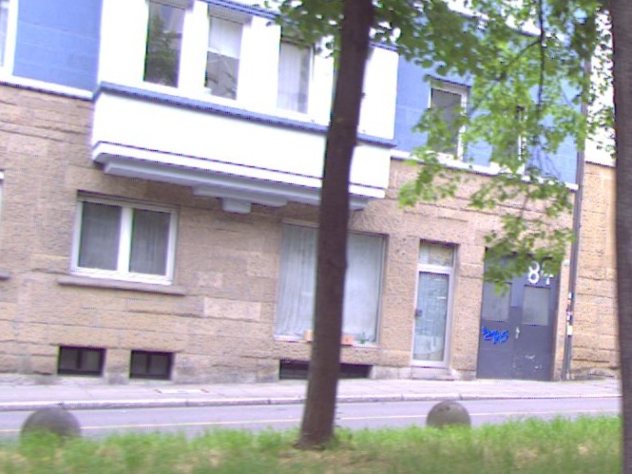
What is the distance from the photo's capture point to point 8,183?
683 inches

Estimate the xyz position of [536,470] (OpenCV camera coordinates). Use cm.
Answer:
(159, 163, 654)

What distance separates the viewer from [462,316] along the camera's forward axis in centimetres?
2027

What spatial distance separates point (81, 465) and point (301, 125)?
478 inches

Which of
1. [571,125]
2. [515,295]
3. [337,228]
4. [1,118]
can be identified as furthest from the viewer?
[515,295]

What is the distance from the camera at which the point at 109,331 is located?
1772cm

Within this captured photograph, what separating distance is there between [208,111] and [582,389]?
8766 mm

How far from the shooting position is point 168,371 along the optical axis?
18.1 metres

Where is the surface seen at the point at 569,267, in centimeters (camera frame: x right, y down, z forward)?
(591, 65, 2128)

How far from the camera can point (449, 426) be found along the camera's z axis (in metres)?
8.85

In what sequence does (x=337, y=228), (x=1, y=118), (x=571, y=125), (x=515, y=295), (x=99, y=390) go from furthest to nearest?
(x=515, y=295)
(x=1, y=118)
(x=99, y=390)
(x=571, y=125)
(x=337, y=228)

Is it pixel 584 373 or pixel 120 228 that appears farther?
pixel 584 373

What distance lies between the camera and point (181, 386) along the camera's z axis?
53.9 ft

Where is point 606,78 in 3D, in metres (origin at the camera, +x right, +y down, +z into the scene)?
(1.25, -0.67, 3.97)

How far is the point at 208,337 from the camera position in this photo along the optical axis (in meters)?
18.3

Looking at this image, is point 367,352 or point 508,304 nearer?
point 367,352

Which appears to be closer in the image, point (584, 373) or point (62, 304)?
point (62, 304)

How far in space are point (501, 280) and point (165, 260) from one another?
1094 centimetres

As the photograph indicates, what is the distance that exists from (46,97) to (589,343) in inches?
493

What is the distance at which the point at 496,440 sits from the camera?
778 centimetres

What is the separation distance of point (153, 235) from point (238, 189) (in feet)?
6.13

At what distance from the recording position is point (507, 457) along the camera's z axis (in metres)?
7.29

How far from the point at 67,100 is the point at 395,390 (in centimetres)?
757
